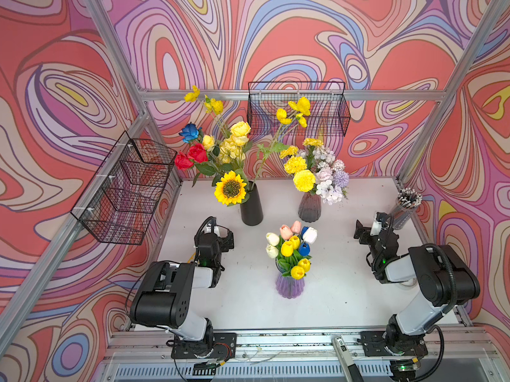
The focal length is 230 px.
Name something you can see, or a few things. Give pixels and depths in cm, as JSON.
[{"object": "sunflower", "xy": [231, 189], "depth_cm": 66.9}, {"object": "tool on front rail", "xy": [340, 350], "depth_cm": 70.8}, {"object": "yellow and lilac bouquet", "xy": [313, 166], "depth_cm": 91.9}, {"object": "mixed rose bouquet", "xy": [225, 148], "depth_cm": 76.4}]
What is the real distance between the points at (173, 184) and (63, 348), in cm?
79.3
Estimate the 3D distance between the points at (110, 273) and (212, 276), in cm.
37.5
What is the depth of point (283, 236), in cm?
67.0
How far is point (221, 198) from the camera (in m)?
0.661
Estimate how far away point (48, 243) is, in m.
0.563
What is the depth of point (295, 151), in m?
0.845
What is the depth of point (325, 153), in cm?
86.4
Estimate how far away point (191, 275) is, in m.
0.509
